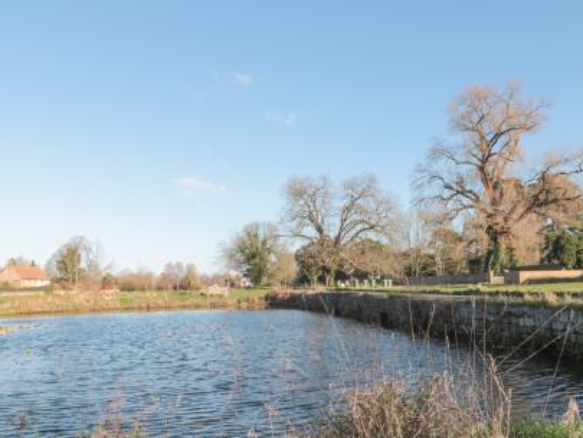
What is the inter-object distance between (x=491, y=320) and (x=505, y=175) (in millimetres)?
24889

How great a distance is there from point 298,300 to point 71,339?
78.6 ft

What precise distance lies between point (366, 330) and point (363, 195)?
3229cm

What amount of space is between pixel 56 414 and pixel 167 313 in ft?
97.6

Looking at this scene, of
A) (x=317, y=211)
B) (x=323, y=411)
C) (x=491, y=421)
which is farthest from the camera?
(x=317, y=211)

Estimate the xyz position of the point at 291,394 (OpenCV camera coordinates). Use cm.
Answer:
(1, 325, 1031)

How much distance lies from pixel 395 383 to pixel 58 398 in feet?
28.1

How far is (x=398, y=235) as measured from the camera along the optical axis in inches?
2109

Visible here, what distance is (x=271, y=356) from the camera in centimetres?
1619

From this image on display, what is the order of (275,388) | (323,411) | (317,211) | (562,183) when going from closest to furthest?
1. (323,411)
2. (275,388)
3. (562,183)
4. (317,211)

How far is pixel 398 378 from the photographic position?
5211 mm

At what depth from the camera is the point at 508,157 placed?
40773 mm

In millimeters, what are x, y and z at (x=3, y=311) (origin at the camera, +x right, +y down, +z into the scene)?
(-17921, 5851, 35810)

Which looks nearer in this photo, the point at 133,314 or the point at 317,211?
the point at 133,314

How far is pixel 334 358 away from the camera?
15.0 m

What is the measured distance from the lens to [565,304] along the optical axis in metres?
14.3

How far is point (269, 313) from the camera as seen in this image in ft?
130

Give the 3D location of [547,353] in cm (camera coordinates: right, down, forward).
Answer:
(731, 384, 1557)

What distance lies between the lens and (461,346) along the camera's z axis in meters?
18.4

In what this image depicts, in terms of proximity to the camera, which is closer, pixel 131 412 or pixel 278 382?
pixel 131 412

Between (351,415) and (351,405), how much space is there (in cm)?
9

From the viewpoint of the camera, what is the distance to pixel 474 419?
14.2 ft
